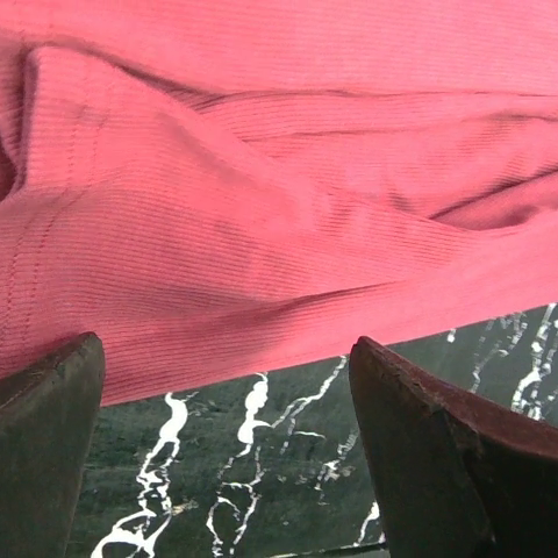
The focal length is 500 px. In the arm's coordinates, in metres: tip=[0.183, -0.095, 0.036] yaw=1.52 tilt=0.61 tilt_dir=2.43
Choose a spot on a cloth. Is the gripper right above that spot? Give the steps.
Cloth: at (233, 183)
Going straight down, the gripper lands at: (202, 316)
Error right in the image ≈ 0.011 m
Error up in the image ≈ 0.044 m
Image right, in the arm's axes = (cos(yaw), sin(yaw)) = (cos(1.52), sin(1.52)) = (0.051, 0.999)
Image up, in the arm's axes = (-sin(yaw), cos(yaw)) = (-0.999, 0.051)
Move = error right * image right + error up * image up = 0.011 * (0.051, 0.999) + 0.044 * (-0.999, 0.051) = (-0.043, 0.013) m
New position = tip + move = (0.183, -0.095) + (-0.043, 0.013) = (0.140, -0.082) m
Length of the move = sqrt((-0.043)^2 + 0.013^2) = 0.045 m
Lined up (within 0.02 m)? 0.045 >= 0.02, so no
